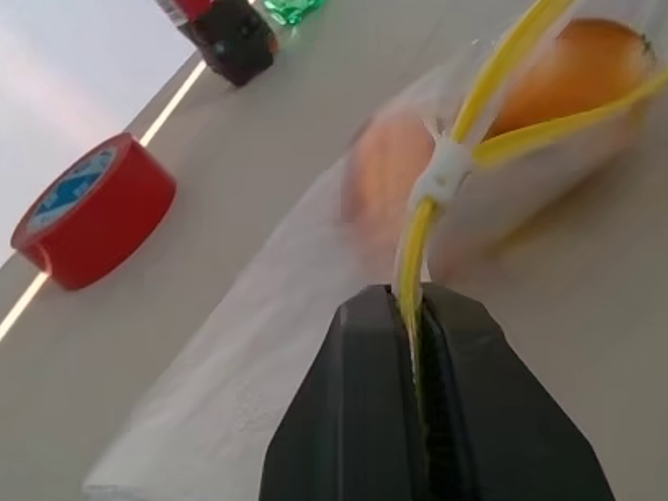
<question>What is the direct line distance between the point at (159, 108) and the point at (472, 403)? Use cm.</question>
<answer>I get 58.0 cm.</answer>
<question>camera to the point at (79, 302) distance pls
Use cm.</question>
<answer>Roughly 40.4 cm.</answer>
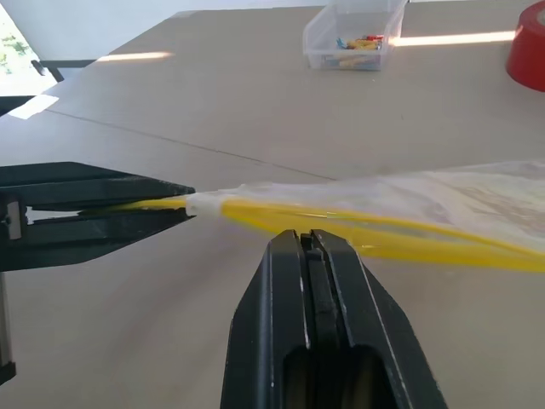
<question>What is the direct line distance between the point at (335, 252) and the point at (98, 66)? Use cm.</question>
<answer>I get 66.2 cm.</answer>
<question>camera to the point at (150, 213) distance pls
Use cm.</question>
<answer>Roughly 12.4 cm.</answer>
